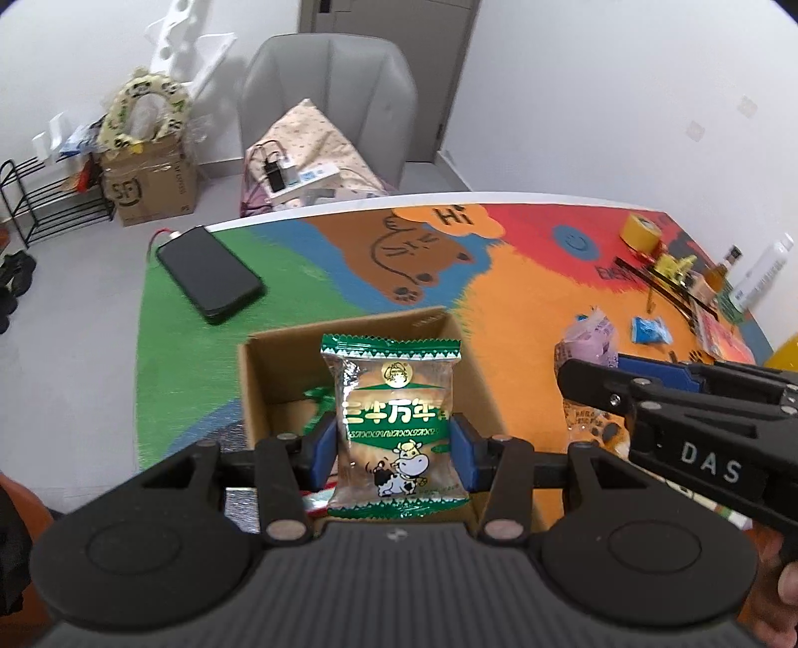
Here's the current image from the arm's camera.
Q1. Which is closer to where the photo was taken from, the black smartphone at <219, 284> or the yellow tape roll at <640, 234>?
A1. the black smartphone

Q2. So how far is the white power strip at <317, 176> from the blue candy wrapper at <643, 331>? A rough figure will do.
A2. 31 inches

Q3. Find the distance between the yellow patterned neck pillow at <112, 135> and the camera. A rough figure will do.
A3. 40 inches

